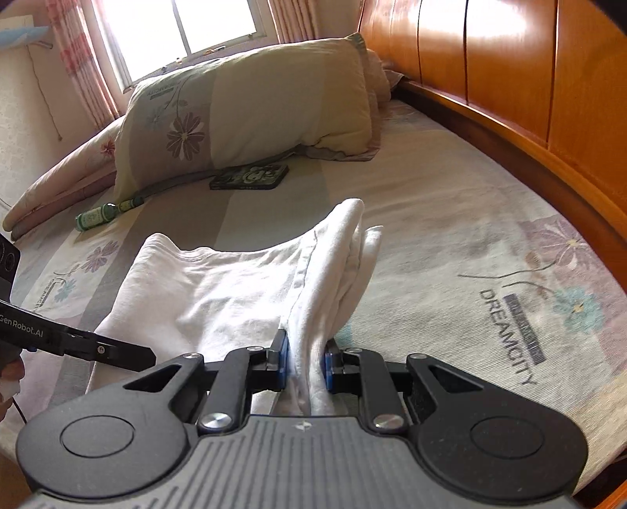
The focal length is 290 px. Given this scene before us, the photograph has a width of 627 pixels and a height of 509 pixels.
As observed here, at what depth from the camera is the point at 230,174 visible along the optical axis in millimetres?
581

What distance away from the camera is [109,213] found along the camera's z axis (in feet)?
2.08

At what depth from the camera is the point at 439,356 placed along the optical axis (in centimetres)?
21.2

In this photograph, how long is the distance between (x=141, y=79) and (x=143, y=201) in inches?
91.39

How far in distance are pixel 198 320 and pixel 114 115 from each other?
8.915 ft

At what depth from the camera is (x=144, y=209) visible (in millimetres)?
601

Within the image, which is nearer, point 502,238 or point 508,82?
point 502,238

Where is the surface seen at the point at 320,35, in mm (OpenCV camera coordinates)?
(131, -1845, 1758)

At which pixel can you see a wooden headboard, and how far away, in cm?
(510, 71), 30.9 cm

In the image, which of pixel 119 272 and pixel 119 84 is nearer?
pixel 119 272

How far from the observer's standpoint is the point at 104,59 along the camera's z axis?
1.65 m

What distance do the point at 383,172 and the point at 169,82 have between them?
569 millimetres

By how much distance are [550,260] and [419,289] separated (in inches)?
6.65

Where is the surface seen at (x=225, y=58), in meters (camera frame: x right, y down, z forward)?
(-0.192, -0.519, 0.563)

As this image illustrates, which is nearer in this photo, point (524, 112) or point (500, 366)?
point (500, 366)

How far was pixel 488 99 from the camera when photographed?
0.41m

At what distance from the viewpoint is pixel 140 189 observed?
648mm

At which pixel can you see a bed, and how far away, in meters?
[451,204], 0.353 meters

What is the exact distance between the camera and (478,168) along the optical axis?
16.18 inches
